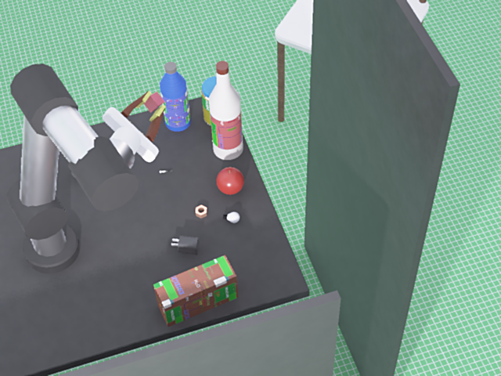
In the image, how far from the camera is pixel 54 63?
3821 millimetres

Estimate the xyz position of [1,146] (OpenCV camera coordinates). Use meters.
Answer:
(-0.967, -0.159, 3.558)

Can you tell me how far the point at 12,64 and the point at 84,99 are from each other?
380 mm

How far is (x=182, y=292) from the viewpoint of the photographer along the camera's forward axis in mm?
1989

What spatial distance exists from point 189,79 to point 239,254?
1712 mm

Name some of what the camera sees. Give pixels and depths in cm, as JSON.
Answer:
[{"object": "box", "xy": [196, 291], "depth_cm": 199.0}]

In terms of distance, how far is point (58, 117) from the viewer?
69.50 inches

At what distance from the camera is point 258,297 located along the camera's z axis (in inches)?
82.09

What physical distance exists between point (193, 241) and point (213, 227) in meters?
0.086

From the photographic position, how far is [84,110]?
3660mm

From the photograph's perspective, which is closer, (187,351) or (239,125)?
(187,351)

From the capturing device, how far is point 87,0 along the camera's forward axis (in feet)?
13.273

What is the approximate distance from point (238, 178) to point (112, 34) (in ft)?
6.196

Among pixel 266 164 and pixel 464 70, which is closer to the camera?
pixel 266 164

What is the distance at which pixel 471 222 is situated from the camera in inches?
129.45

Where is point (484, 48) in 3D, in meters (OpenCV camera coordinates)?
(0.972, -0.576, 3.803)

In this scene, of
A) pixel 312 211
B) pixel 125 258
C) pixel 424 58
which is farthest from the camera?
pixel 312 211

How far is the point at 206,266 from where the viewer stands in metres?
2.026
